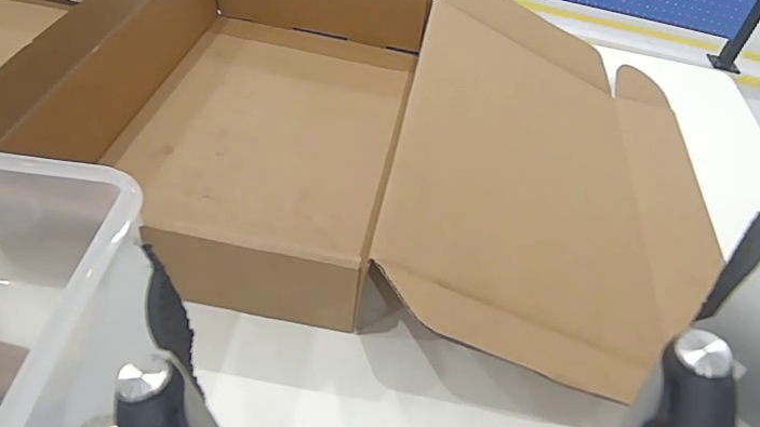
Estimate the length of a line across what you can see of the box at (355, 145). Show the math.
True span ≈ 48.3 cm
Edges: (63, 78), (712, 228)
Apparent span = √((712 − 63)² + (228 − 78)²) = 666 px
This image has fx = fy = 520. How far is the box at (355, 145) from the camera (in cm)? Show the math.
Distance = focal length × true span / apparent span = 520 × 48.3 / 666 = 37.7 cm
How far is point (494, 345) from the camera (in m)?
0.238
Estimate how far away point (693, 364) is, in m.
0.079
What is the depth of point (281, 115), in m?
0.423
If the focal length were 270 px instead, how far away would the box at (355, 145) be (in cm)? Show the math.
Distance = focal length × true span / apparent span = 270 × 48.3 / 666 = 19.6 cm
